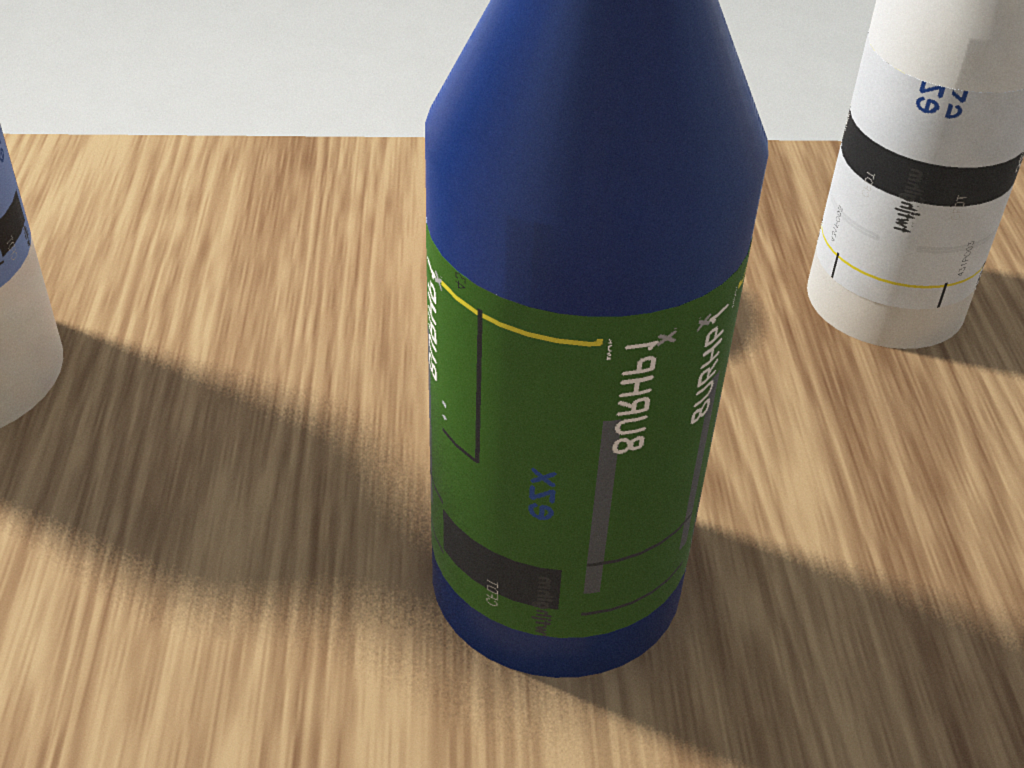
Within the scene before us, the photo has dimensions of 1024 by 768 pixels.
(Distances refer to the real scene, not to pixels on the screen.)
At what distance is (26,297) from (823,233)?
8.77 inches

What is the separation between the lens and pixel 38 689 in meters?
0.270

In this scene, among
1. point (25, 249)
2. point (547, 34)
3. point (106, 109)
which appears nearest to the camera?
point (547, 34)

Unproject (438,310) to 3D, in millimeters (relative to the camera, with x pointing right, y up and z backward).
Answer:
(-14, 14, -228)

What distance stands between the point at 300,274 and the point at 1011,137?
0.674 ft

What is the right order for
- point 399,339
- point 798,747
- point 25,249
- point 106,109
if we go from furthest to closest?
point 106,109 → point 399,339 → point 25,249 → point 798,747

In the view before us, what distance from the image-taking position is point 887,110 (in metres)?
0.323

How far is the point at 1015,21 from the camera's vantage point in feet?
0.974

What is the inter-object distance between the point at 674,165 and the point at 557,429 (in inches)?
2.17

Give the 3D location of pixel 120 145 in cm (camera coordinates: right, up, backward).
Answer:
(-13.6, 8.3, -43.2)

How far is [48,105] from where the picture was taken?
1907mm

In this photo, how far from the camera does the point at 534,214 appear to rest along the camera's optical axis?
0.196 metres

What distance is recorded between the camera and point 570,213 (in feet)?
0.638

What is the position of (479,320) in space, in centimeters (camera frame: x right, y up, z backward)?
(-0.6, 1.1, -21.6)

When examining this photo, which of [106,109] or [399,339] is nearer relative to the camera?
[399,339]

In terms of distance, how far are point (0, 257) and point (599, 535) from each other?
6.58 inches

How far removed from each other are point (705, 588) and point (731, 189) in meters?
0.125

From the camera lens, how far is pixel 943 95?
12.23 inches

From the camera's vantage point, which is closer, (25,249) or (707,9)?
(707,9)

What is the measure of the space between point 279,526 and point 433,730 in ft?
0.228

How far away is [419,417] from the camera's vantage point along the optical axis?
33.7 centimetres

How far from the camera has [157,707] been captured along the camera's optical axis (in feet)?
0.879
